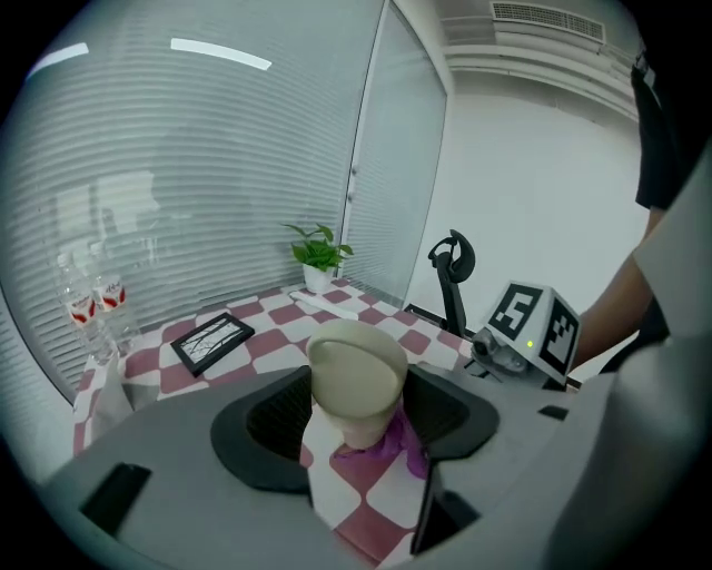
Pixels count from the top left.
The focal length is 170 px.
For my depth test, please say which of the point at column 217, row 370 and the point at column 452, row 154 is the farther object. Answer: the point at column 452, row 154
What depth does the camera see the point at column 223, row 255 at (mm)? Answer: 383 mm
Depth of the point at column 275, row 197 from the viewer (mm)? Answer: 439 mm
